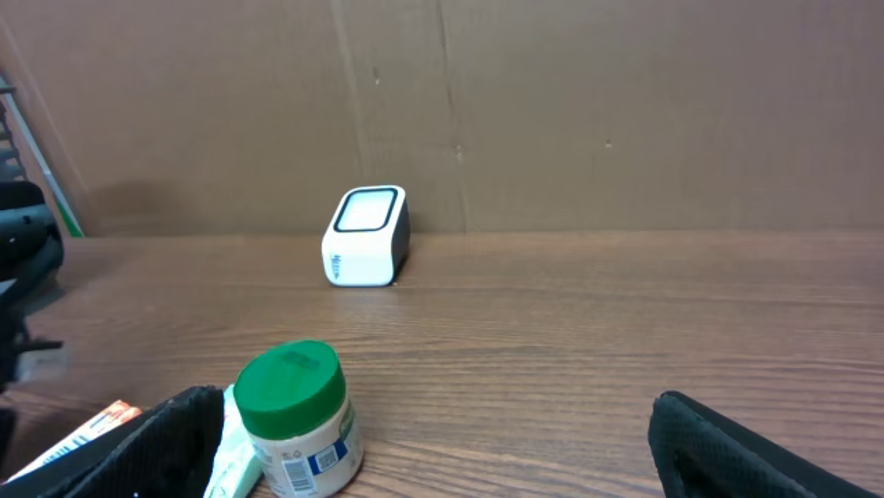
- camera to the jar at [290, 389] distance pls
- It's about 0.267 m away.
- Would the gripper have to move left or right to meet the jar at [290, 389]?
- Easy: left.
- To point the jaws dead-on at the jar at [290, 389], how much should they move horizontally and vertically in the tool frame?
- You'd move 0.089 m to the left and 0.117 m down.
